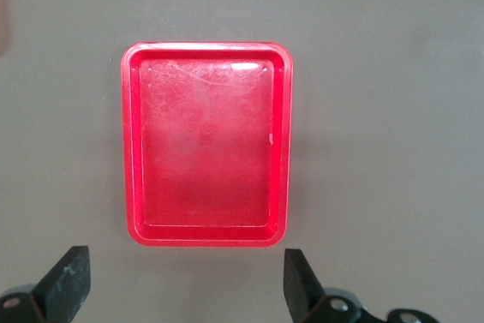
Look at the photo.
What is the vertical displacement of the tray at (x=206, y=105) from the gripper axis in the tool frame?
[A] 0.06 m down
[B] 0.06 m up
B

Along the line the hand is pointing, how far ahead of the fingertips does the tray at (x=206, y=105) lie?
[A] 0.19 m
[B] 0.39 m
B

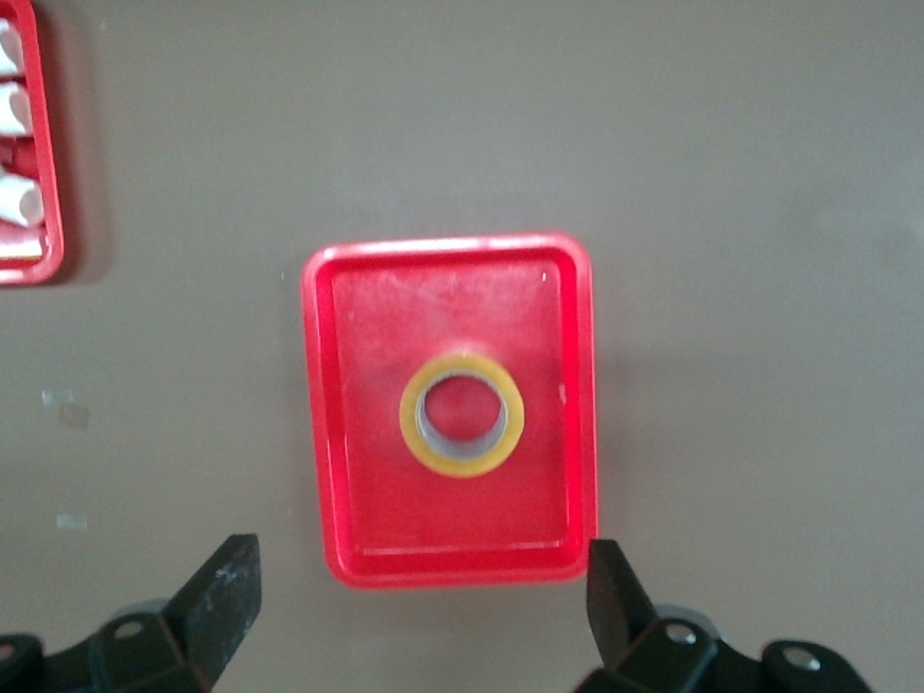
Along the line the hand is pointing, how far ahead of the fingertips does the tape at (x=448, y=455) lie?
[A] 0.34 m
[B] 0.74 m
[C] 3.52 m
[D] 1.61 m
A

